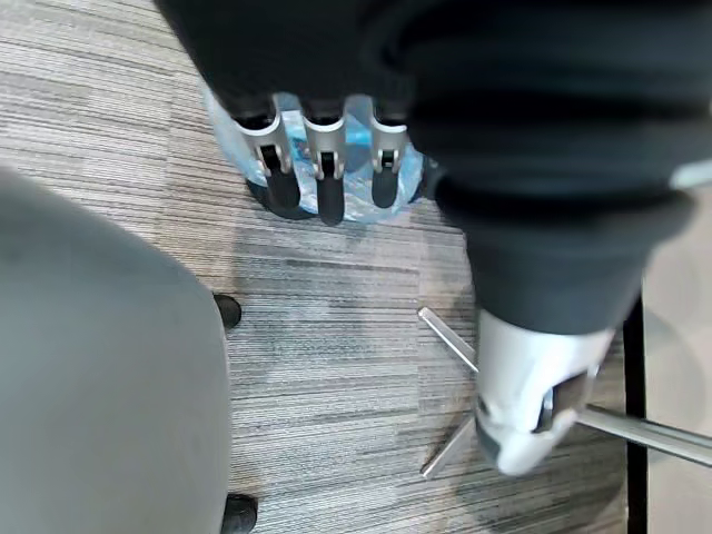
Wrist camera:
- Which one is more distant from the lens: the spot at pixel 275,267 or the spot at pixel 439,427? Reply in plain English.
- Depth comparison of the spot at pixel 275,267 and the spot at pixel 439,427: the farther is the spot at pixel 439,427.
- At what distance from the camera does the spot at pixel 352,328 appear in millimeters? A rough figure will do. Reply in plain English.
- Seen from the camera, the spot at pixel 352,328 lies at a depth of 632 mm.
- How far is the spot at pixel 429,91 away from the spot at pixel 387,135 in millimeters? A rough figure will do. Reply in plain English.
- The direct distance between the spot at pixel 429,91 and the spot at pixel 387,135 works out to 88 mm.
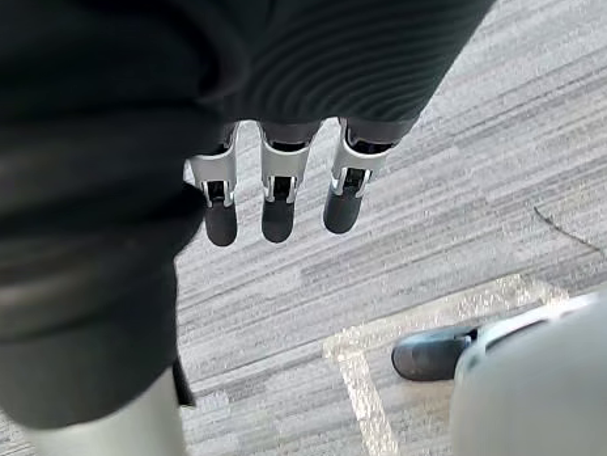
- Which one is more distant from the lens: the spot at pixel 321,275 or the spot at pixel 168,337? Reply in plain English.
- Depth comparison of the spot at pixel 321,275 and the spot at pixel 168,337: the farther is the spot at pixel 321,275.
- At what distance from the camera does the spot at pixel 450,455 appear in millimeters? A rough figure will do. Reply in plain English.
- Seen from the camera, the spot at pixel 450,455 lies at a depth of 514 mm.
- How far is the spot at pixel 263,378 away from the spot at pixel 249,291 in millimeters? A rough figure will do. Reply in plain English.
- The direct distance between the spot at pixel 263,378 and the spot at pixel 249,291 works out to 137 mm.
